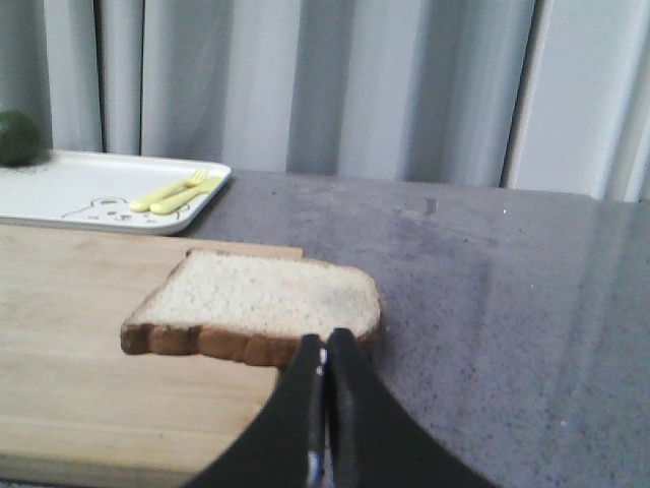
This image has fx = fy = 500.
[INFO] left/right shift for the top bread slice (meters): 0.061 left
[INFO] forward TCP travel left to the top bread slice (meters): 0.160
